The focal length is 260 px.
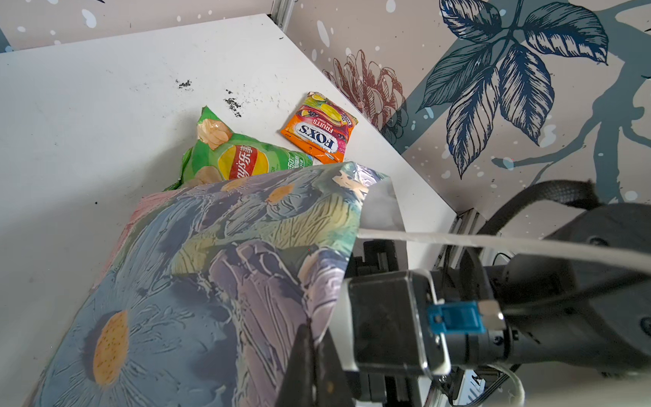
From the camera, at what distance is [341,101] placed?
644 mm

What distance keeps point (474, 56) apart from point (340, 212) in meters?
0.547

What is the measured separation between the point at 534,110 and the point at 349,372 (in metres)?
0.572

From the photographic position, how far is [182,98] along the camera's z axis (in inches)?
17.31

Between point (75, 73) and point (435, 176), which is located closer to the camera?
point (75, 73)

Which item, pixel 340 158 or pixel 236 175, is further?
pixel 340 158

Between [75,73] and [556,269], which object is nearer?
[556,269]

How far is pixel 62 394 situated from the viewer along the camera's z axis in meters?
0.146

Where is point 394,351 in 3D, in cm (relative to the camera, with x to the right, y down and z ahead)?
(2.4, 4.8, 9.3)

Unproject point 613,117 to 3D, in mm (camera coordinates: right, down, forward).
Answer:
(471, -134, 441)

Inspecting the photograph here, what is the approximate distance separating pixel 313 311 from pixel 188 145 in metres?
0.405

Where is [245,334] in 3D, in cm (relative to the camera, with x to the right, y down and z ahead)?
(-3.4, 5.1, 10.8)

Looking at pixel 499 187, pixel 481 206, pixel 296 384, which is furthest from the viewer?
pixel 481 206

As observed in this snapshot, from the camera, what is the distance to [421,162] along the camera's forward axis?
2.293 feet

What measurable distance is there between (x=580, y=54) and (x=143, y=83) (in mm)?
726

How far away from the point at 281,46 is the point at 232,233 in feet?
2.083

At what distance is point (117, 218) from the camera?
1.053 ft

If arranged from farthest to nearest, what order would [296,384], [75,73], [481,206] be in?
[481,206] → [75,73] → [296,384]

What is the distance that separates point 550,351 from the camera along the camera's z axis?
13.9cm

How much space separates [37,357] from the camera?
243 mm

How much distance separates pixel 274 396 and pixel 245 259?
0.178 feet

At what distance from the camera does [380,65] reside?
625 mm

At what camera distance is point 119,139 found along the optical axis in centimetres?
36.3
